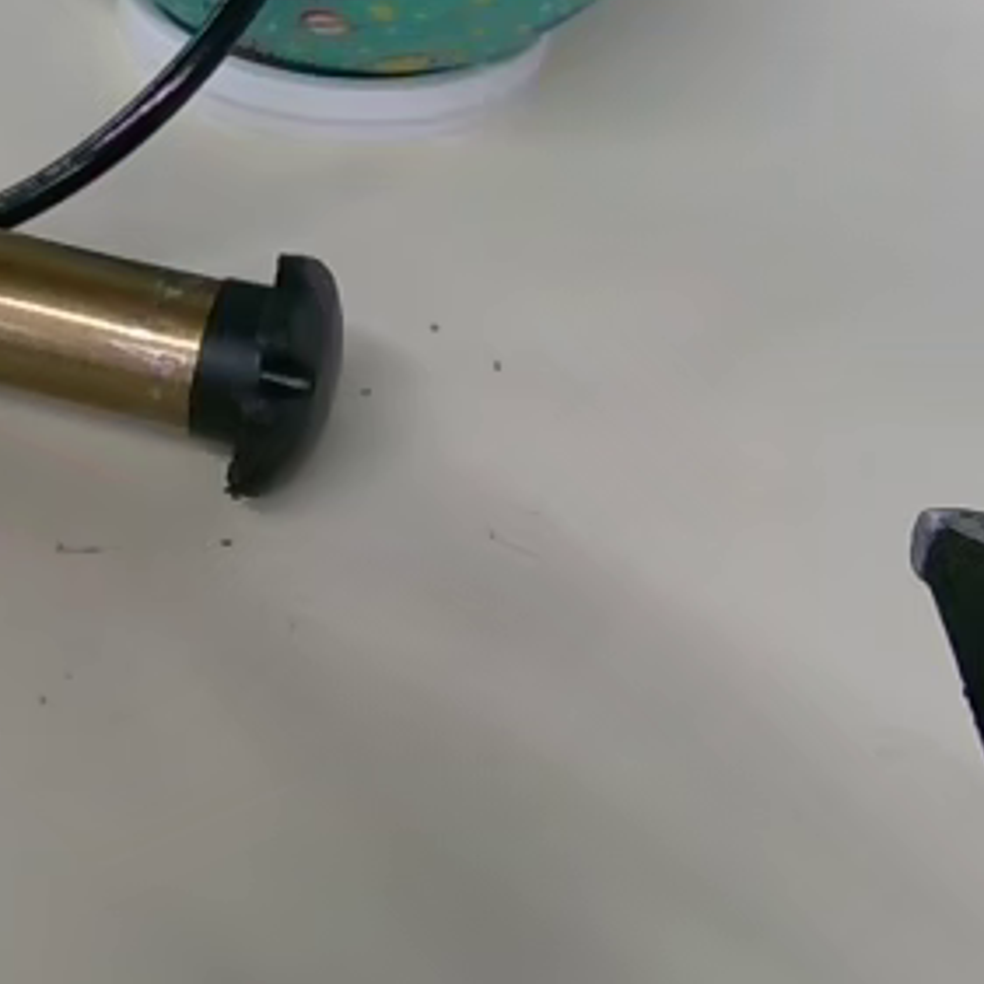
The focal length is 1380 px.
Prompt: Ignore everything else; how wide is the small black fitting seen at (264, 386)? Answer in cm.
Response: I'd say 2.5 centimeters.

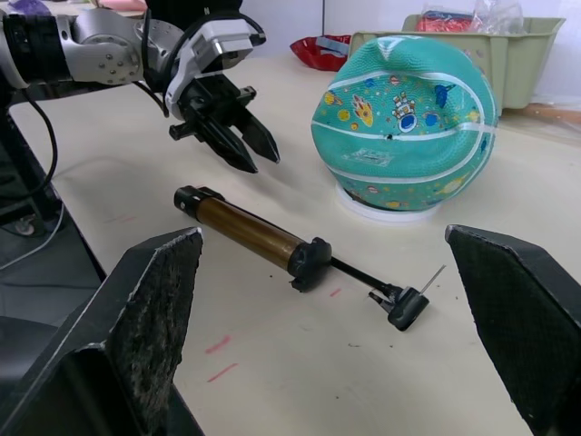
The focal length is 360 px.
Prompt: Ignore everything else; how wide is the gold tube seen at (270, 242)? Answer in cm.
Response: I'd say 2.7 centimeters.

